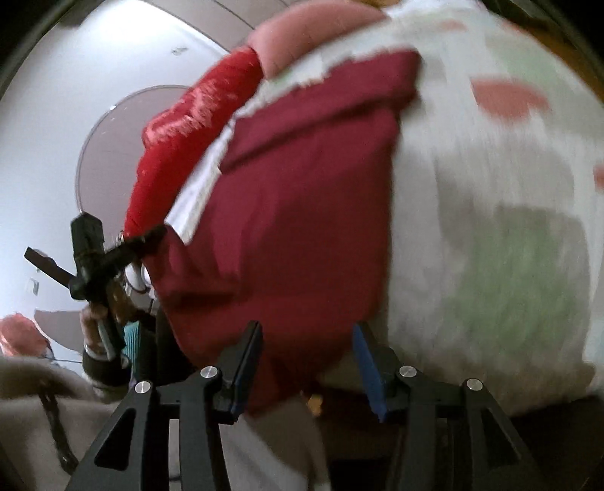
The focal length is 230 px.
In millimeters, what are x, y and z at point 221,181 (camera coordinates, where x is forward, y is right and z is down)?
(406, -158, -167)

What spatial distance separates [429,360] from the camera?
4.99 inches

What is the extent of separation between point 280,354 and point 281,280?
0.228 feet

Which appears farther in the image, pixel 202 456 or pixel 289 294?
pixel 289 294

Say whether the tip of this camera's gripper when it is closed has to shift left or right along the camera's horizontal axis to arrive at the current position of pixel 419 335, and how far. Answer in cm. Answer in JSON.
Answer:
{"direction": "right", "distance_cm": 7.6}

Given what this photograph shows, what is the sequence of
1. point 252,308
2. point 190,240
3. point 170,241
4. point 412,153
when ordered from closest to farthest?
point 412,153, point 252,308, point 170,241, point 190,240

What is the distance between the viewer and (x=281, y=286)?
0.701 ft

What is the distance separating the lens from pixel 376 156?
184mm

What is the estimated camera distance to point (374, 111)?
0.201m

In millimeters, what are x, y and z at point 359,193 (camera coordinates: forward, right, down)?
(189, 48, -64)

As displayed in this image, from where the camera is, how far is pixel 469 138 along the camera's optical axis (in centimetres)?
13.5

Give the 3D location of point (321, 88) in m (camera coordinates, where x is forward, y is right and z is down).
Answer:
(0.283, 0.029, -0.280)

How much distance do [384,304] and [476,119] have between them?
18.9 centimetres

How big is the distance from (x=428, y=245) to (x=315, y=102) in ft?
0.871

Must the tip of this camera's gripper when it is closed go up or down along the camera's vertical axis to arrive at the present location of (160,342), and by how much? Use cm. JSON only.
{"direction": "down", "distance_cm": 11.5}

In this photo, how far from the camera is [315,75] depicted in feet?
1.269

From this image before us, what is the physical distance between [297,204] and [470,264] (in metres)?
0.173

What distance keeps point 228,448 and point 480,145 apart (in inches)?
15.24

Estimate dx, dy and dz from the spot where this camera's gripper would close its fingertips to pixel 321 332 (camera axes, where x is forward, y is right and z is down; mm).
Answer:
(39, 13, 11)

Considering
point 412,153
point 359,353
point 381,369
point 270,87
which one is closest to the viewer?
point 381,369

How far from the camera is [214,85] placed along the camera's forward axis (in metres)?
0.565

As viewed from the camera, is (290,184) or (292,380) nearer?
(292,380)

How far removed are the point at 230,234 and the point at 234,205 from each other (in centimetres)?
5.3

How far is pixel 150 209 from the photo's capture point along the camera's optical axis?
1.829 feet

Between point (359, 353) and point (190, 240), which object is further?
point (190, 240)

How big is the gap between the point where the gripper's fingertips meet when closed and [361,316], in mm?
49

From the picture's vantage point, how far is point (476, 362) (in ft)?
0.333
